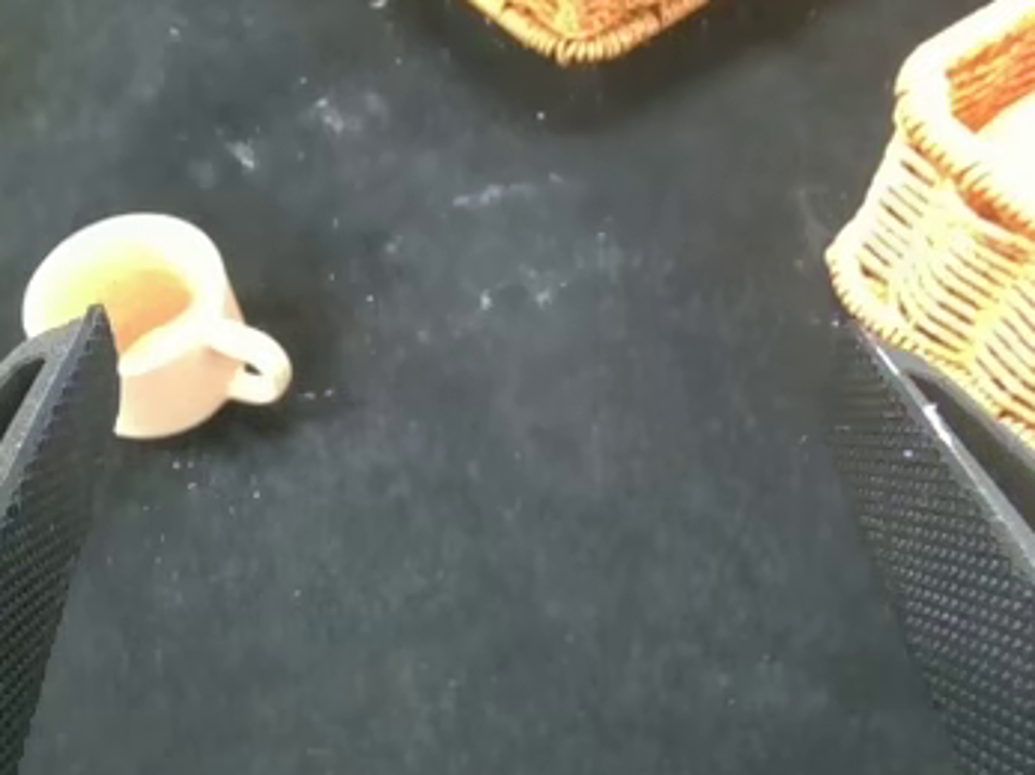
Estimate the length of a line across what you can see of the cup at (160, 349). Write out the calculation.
True span ≈ 6.4 cm
Edges: (81, 229), (205, 418)
Span in pixels = sqrt((205 - 81)^2 + (418 - 229)^2) = 226 px
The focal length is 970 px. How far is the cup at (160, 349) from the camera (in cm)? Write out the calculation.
Distance from the camera = focal length * true span / span in pixels = 970 * 6.4 / 226 = 27.5 cm
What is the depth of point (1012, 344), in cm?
23.5
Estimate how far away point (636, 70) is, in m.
0.341
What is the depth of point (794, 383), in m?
0.269
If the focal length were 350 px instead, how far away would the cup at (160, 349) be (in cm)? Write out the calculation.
Distance from the camera = focal length * true span / span in pixels = 350 * 6.4 / 226 = 9.9 cm
